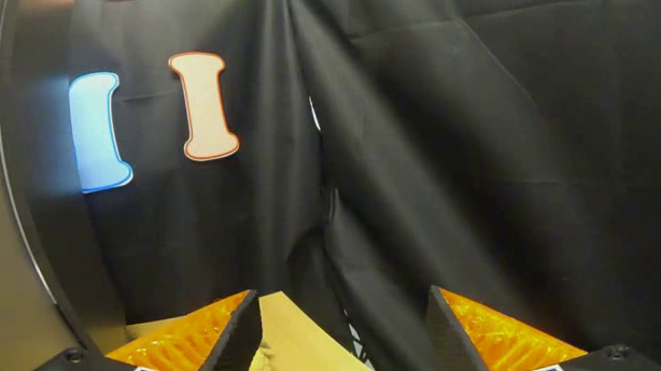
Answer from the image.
> What depth would a depth sensor at the camera report for the spot at pixel (487, 194) (inches)? Use a full sentence.
From the lens, the spot at pixel (487, 194) is about 24.0 inches away.
> Need depth of the spot at pixel (558, 280) from the camera. In inches, please. Use a full sentence.
The distance from the camera to the spot at pixel (558, 280) is 20.5 inches.
> Quick one: the spot at pixel (600, 182) nearer the lens than the spot at pixel (375, 354)? Reply YES or NO.
YES.
